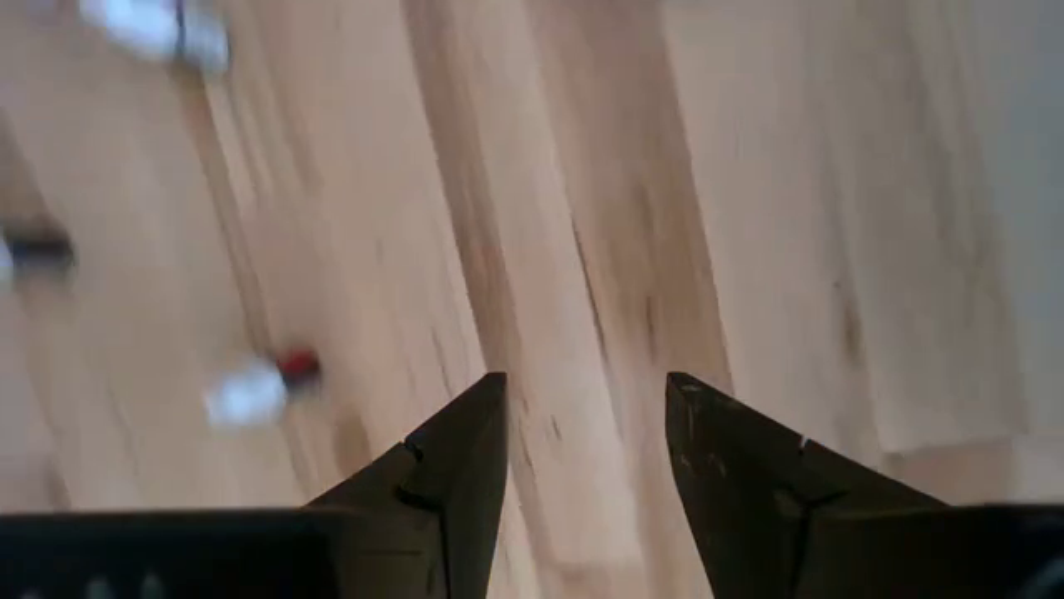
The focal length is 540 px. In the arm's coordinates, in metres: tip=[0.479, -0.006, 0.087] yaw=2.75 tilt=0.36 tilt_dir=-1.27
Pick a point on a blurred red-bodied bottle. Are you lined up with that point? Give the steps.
Blurred red-bodied bottle: pixel (258, 386)
Where the gripper would land: (626, 332)
Offset right in the image ≈ -0.125 m
Offset up in the image ≈ -0.019 m
Image right, in the arm's axes = (cos(yaw), sin(yaw)) = (cos(2.75), sin(2.75)) = (-0.924, 0.382)
Image up, in the arm's axes = (-sin(yaw), cos(yaw)) = (-0.382, -0.924)
Move = offset right × image right + offset up × image up = -0.125 × (-0.924, 0.382) + (-0.019) × (-0.382, -0.924) = (0.123, -0.030) m
Goal = tip + move = (0.479, -0.006) + (0.123, -0.030) = (0.602, -0.036) m
Distance to move = √(0.123² + (-0.030)²) = 0.127 m
Lined up (within 0.02 m)? 0.127 ≥ 0.02, so no
